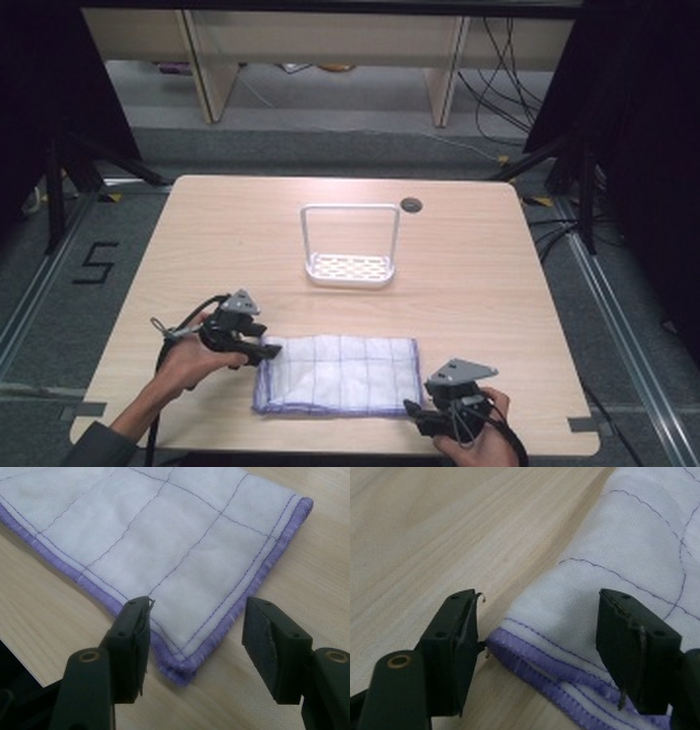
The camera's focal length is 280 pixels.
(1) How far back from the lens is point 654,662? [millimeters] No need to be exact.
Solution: 71 millimetres
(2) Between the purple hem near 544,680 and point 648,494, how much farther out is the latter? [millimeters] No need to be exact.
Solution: 30 millimetres
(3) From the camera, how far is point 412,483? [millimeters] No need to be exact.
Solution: 138 millimetres
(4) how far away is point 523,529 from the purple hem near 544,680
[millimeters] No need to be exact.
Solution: 72 millimetres
